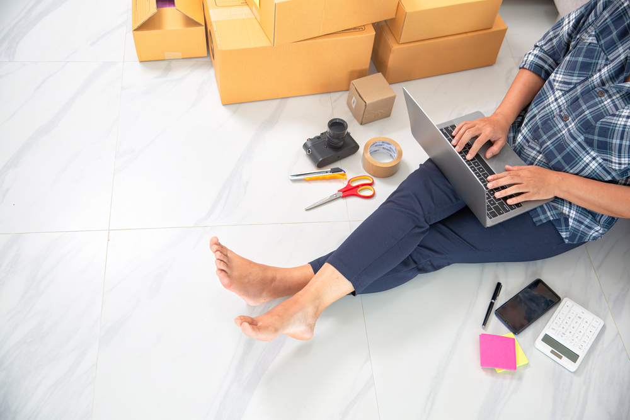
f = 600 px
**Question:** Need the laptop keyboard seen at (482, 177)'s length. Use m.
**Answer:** 0.27

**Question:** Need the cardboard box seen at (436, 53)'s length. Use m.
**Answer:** 0.45

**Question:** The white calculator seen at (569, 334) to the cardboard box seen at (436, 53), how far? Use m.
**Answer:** 1.04

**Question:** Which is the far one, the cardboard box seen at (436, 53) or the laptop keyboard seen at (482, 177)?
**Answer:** cardboard box

